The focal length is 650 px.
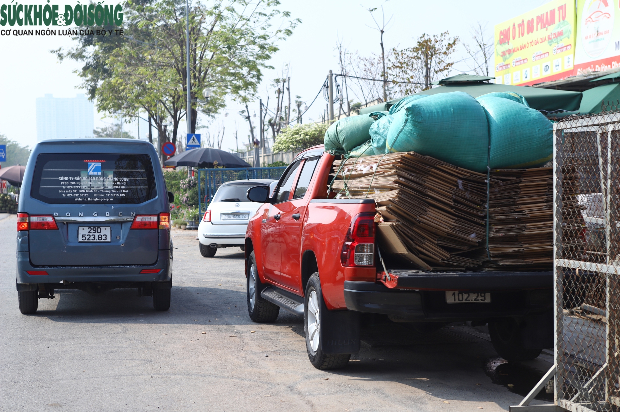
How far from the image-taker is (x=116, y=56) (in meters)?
41.2

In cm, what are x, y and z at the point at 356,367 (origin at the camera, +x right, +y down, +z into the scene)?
(39, 135, 542)

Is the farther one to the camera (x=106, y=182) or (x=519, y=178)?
(x=106, y=182)

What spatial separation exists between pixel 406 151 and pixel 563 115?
2862mm

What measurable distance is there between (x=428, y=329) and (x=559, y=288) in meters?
1.50

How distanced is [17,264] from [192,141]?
18.9 m

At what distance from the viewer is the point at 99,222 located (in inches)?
289

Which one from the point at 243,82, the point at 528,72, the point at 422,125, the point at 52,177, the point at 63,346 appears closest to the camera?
the point at 422,125

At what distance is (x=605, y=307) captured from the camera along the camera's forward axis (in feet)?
13.5

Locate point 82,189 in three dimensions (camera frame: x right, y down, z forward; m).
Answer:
(-2.59, -0.19, 7.43)

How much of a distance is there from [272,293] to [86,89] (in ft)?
148

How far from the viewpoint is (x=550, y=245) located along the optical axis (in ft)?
15.2

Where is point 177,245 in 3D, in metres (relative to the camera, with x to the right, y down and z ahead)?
(-3.53, 1.05, 17.39)

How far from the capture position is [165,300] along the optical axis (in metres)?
7.88

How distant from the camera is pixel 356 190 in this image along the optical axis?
518 cm

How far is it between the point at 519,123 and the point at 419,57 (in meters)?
21.8

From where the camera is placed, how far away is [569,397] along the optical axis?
3990mm

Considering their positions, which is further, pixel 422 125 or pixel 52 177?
pixel 52 177

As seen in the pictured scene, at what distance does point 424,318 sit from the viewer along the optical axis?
4.65m

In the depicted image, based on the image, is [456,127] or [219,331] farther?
[219,331]

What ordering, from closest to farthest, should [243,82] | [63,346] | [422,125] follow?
[422,125] < [63,346] < [243,82]

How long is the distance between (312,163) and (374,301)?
213 centimetres

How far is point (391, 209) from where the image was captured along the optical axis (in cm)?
453
